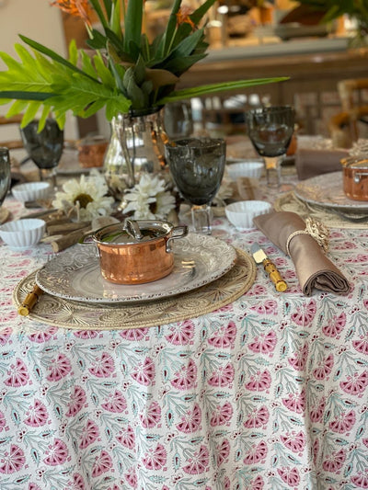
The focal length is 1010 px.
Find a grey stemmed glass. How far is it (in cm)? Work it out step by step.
Pixel: (198, 175)
Endpoints: (194, 138), (203, 233)
Size in pixels = sqrt((203 - 194)**2 + (233 - 138)**2) = 95 px
True size ~ 16.2 cm
Distance from the camera = focal length * true size / size in pixels = 1010 * 16.2 / 95 = 172.2 cm
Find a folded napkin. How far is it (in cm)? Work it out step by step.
Pixel: (303, 253)
Endpoints: (268, 213), (339, 293)
Size in pixels = sqrt((339 - 268)**2 + (293 - 213)**2) = 107 px
True size ~ 15.9 cm
Distance from the camera = focal length * true size / size in pixels = 1010 * 15.9 / 107 = 150.1 cm
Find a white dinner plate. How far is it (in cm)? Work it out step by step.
Pixel: (97, 289)
Endpoints: (38, 283), (235, 261)
Size in pixels = sqrt((235 - 38)**2 + (283 - 261)**2) = 198 px
True size ~ 29.9 cm
Distance from the camera = focal length * true size / size in pixels = 1010 * 29.9 / 198 = 152.5 cm
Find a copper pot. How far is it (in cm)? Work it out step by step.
Pixel: (136, 250)
Endpoints: (98, 256), (187, 233)
Size in pixels = sqrt((187 - 98)**2 + (256 - 233)**2) = 92 px
True size ~ 13.4 cm
Distance from the camera = focal length * true size / size in pixels = 1010 * 13.4 / 92 = 147.1 cm
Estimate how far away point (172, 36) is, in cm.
193.8
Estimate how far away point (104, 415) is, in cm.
139.7
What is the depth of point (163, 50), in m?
1.92
